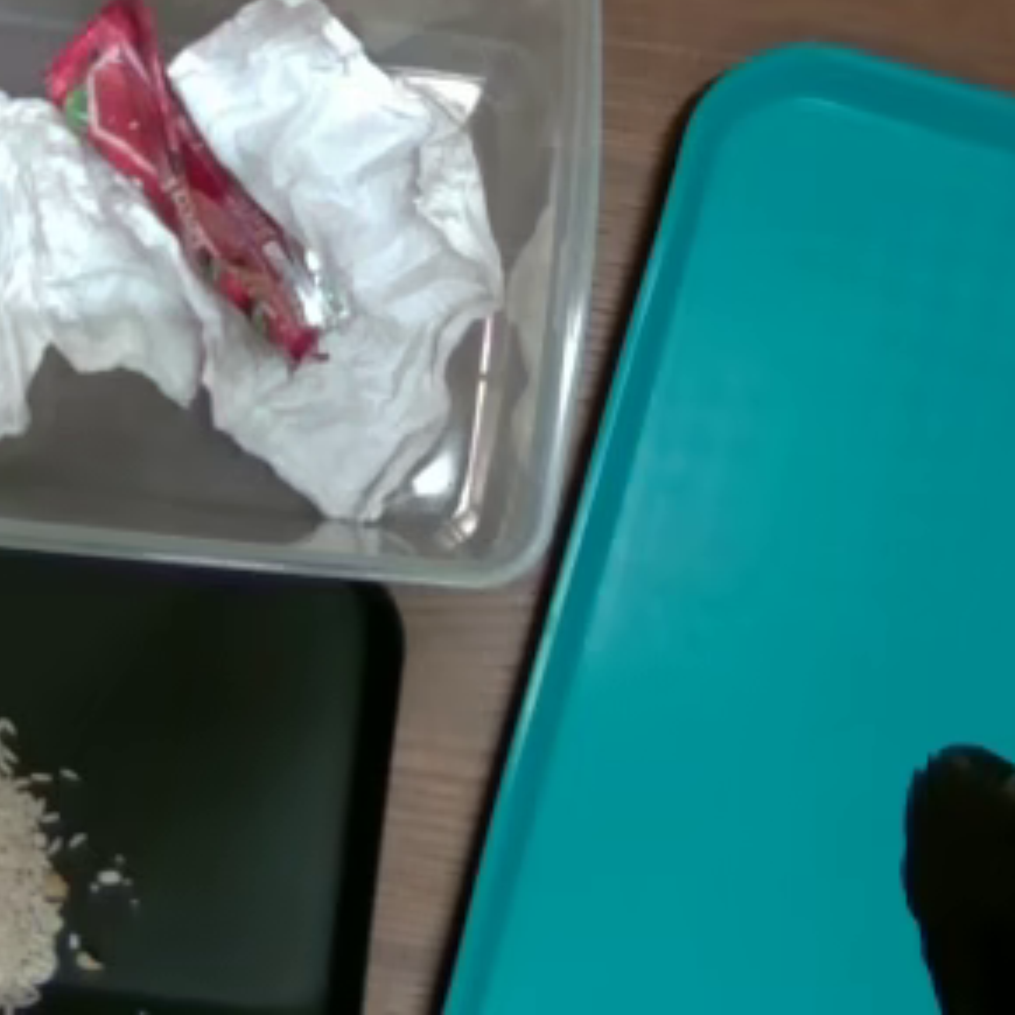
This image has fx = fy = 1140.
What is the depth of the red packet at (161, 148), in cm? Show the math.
Physical size ≈ 12.7 cm
Endpoints: (84, 30), (299, 357)
Size in the image = √((299 − 84)² + (357 − 30)²) = 391 px
Depth = focal length × physical size ÷ size in the image = 1140 × 12.7 ÷ 391 = 37.0 cm
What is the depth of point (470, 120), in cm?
39.5
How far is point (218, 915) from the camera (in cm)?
38.7
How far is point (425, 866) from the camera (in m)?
0.391
